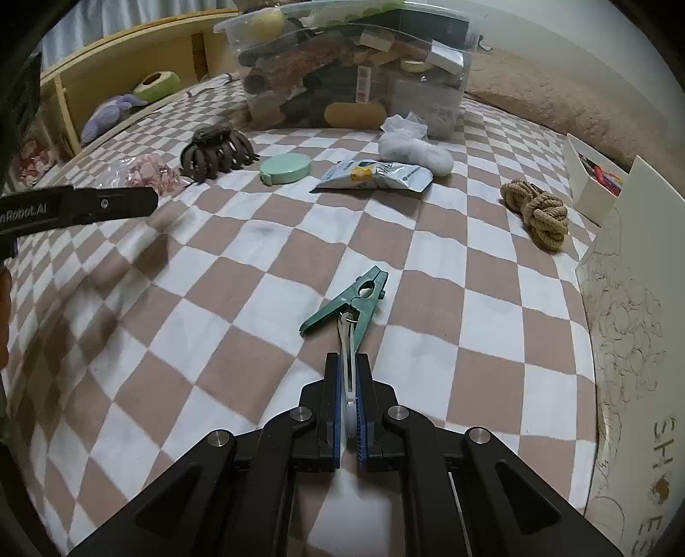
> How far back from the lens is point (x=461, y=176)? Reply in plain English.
The scene depth at point (x=461, y=176) is 23.1 cm.
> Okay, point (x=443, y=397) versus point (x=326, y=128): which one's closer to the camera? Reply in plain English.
Comparing point (x=443, y=397) with point (x=326, y=128), the nearer to the camera is point (x=443, y=397).
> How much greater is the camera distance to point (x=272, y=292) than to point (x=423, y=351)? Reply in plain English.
With point (x=423, y=351) set to zero depth, point (x=272, y=292) sits at 2.2 cm.
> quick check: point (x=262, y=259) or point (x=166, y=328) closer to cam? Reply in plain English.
In the comparison between point (x=262, y=259) and point (x=166, y=328), the closer to the camera is point (x=166, y=328).
